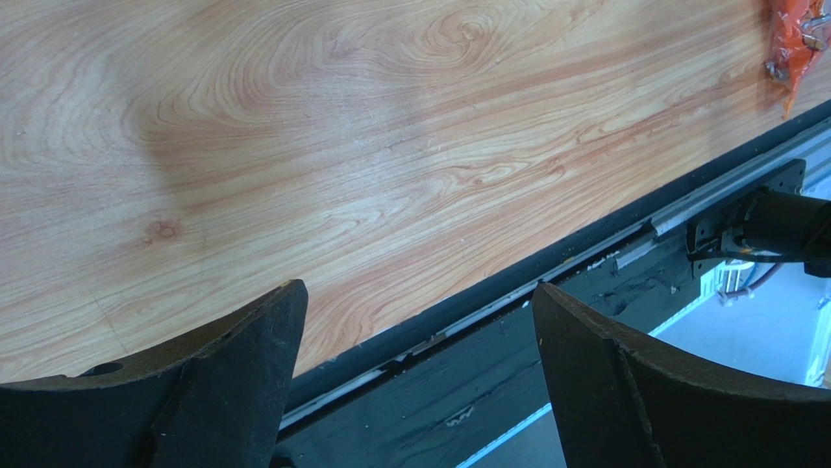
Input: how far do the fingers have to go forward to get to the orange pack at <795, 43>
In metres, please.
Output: 0.297
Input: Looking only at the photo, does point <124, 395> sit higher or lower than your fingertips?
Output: lower
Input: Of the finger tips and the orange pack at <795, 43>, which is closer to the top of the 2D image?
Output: the orange pack at <795, 43>
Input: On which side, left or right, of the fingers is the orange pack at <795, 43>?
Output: right
